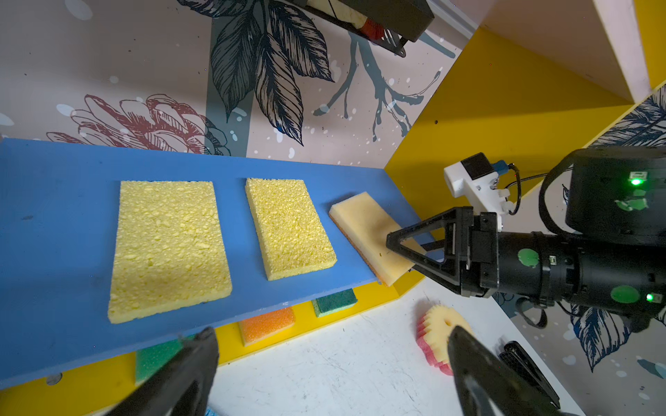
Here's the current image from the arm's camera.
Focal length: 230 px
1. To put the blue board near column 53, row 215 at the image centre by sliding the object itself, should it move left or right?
Right
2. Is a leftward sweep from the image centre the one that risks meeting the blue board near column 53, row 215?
Yes
